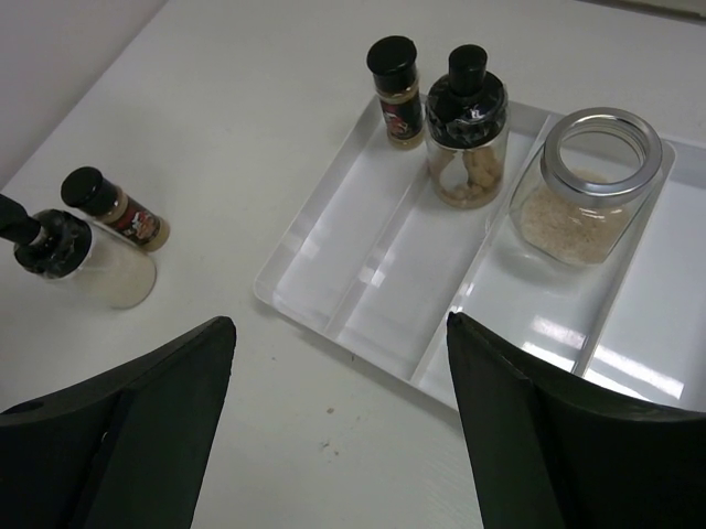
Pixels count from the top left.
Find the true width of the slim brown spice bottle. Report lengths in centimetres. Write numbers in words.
three centimetres

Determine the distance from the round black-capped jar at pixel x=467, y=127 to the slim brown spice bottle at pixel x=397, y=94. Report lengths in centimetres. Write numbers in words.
nine centimetres

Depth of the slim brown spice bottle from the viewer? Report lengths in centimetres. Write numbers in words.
thirty-seven centimetres

